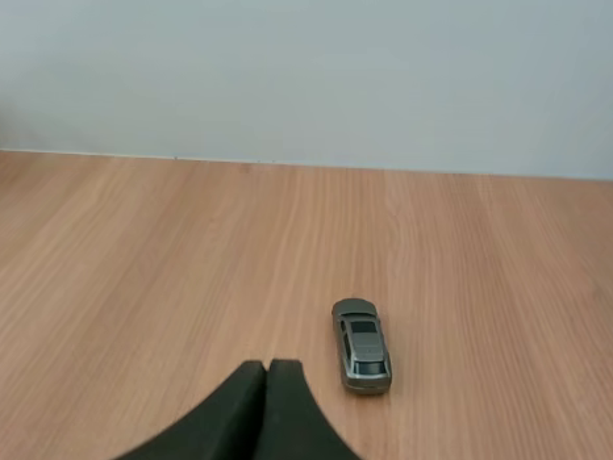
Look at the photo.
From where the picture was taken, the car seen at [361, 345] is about 0.27m away.
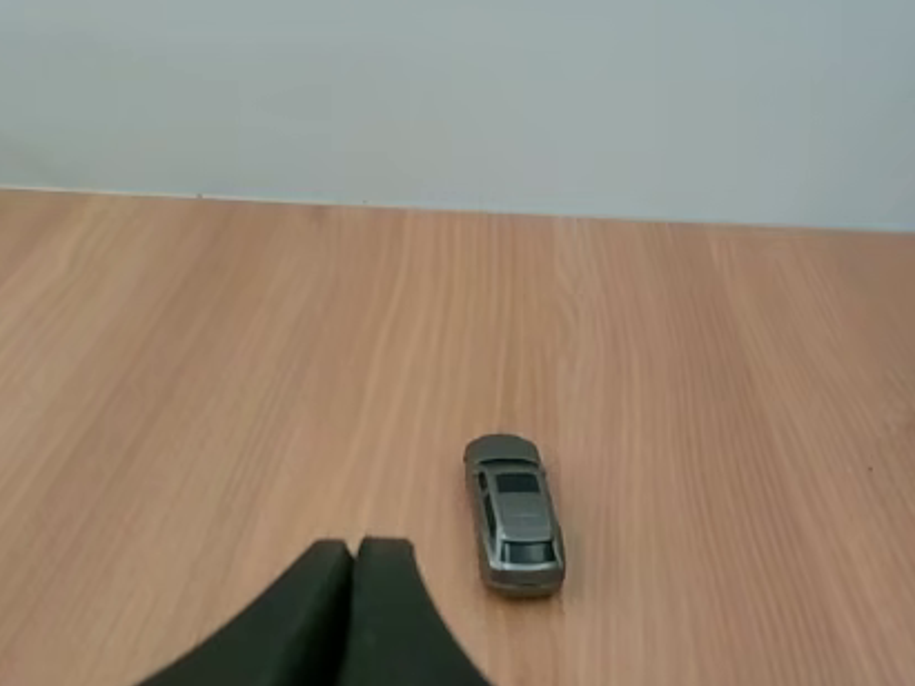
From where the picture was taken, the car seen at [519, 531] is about 0.27m away.
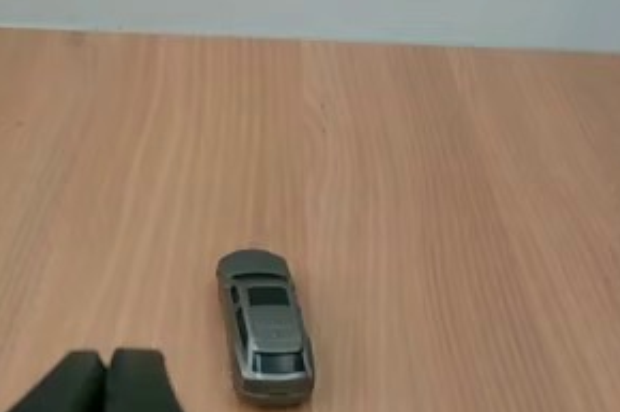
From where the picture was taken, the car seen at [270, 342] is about 0.27m away.
